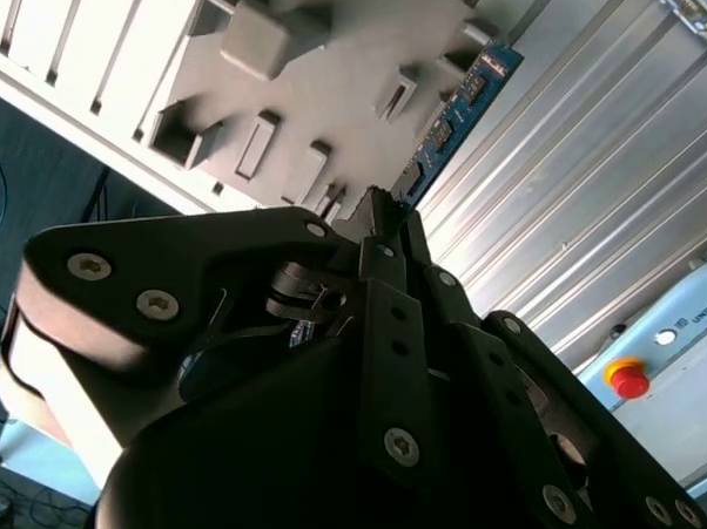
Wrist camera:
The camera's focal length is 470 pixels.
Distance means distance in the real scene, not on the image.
Prompt: Distance from the spot at (120, 513) to the spot at (443, 265)?
Response: Somewhere around 15.5in.

Prompt: Kindly provide the distance between the spot at (147, 162) and the spot at (133, 78).
Response: Around 2.8in.

Prompt: Guess how far the spot at (254, 426) is from the lens.
Response: About 2.7in.

Prompt: What depth does the camera see the spot at (120, 513) at?
Response: It's 2.1in away.

Prompt: Which is nearest the camera out of the spot at (186, 426) and the spot at (443, 265)?
Response: That's the spot at (186, 426).

Prompt: Along the viewing direction, how far away is the spot at (583, 334)?
Response: Roughly 17.9in from the viewpoint.

